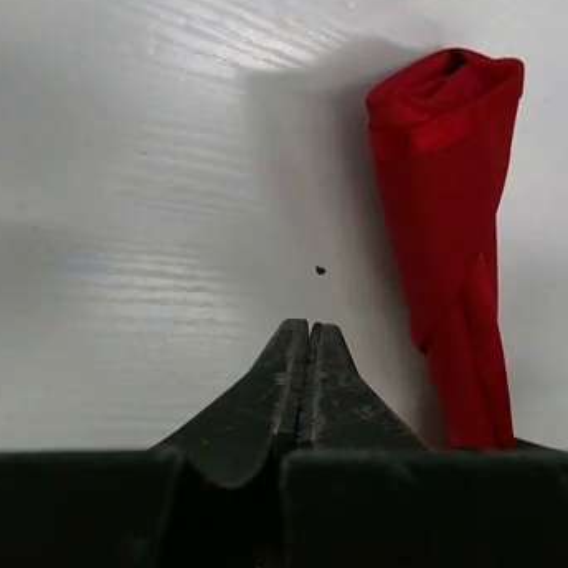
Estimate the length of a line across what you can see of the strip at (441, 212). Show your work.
True size ≈ 12.2 cm
Opposite edges: (437, 390), (446, 50)
Size in the image = √((446 - 437)² + (390 - 50)²) = 340 px
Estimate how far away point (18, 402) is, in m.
0.20
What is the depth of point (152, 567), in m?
0.04
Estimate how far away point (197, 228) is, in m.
0.21
